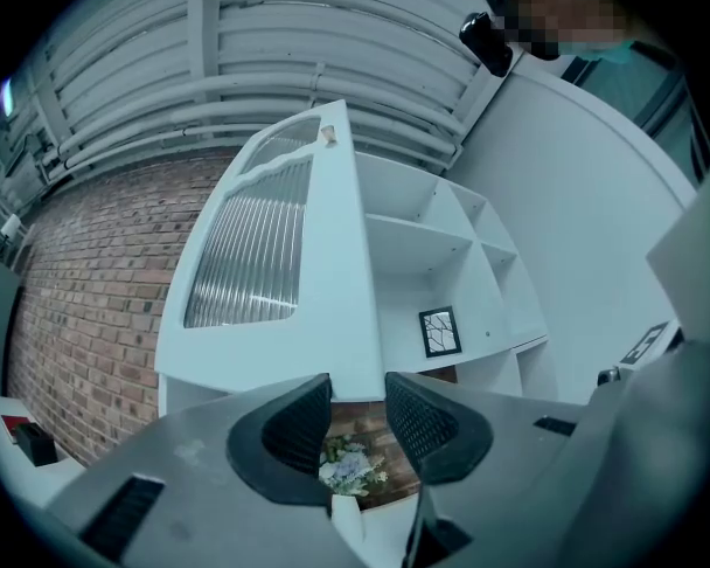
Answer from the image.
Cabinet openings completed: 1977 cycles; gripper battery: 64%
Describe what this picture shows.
A gripper with dark fingertips is at the edge of the open, ribbed-paned door of a white cabinet with shelves, near a brick wall and some flowers.

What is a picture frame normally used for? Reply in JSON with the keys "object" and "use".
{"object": "picture frame", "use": "holding and displaying a picture or photo"}

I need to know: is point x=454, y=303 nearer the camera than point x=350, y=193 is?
No

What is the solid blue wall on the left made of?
It's not solid blue; it's reddish-brown brick.

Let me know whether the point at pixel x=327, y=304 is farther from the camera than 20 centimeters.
No

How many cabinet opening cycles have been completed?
1977 cycles of cabinet opening have been completed.

